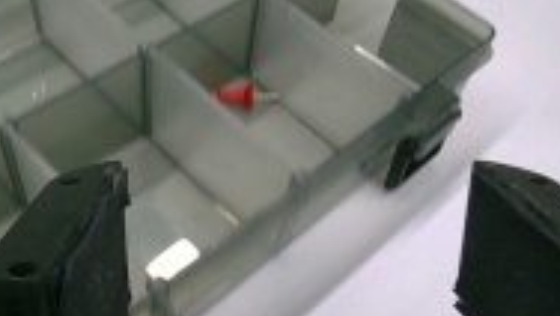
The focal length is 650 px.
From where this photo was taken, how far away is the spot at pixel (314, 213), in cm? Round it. 20 centimetres
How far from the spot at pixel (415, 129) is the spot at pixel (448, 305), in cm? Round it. 6 centimetres
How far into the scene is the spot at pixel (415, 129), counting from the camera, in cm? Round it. 21 centimetres
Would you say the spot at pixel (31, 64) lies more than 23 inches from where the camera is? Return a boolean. false
